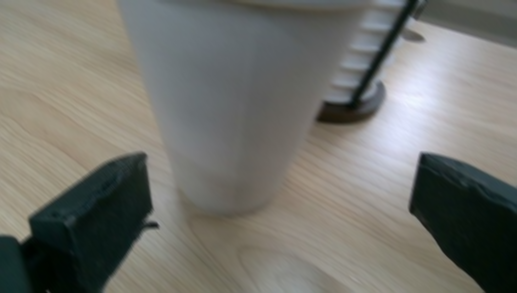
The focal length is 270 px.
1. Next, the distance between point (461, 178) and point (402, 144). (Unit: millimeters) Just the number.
139
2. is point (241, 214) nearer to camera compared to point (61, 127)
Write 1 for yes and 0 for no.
1
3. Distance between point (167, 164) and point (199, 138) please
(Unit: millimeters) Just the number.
69
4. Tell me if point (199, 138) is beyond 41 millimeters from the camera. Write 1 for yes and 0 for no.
1
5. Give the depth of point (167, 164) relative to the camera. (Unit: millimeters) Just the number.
154
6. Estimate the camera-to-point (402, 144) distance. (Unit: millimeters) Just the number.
195
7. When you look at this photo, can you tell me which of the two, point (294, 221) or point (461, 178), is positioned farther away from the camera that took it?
point (294, 221)
